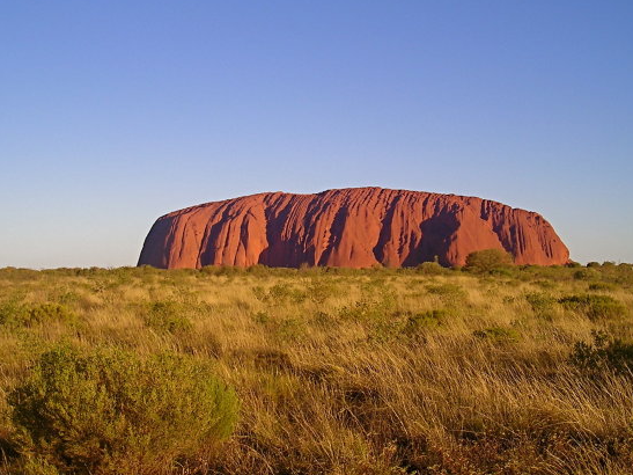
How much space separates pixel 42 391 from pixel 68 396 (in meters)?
0.20

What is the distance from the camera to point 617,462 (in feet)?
9.83

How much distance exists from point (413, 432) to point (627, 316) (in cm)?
773

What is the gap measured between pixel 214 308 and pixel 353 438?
916 cm

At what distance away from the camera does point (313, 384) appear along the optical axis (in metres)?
4.99

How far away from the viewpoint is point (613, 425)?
3.37 metres

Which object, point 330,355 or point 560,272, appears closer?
point 330,355

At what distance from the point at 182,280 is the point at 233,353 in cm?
2233

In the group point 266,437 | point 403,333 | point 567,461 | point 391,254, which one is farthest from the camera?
point 391,254

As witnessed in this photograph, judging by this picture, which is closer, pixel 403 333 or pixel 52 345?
pixel 52 345

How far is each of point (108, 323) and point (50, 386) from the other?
623 cm

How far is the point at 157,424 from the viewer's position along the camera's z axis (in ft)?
10.6

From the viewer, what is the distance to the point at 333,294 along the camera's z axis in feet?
50.5

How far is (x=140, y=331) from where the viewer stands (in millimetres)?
8163

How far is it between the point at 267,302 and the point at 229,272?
2790 centimetres

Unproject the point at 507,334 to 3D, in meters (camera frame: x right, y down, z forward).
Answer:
(2.48, 1.26, 6.64)

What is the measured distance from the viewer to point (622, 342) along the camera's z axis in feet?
16.8

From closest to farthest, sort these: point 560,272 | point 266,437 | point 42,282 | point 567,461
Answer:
point 567,461 < point 266,437 < point 42,282 < point 560,272

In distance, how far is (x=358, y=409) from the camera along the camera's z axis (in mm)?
4197

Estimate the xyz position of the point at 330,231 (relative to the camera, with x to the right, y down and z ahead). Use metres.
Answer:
(2.07, -0.92, 75.35)

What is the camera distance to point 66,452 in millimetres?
3112

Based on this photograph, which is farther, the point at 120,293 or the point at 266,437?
the point at 120,293

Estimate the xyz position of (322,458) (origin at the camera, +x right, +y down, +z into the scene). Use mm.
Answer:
(38, 1388, 3249)
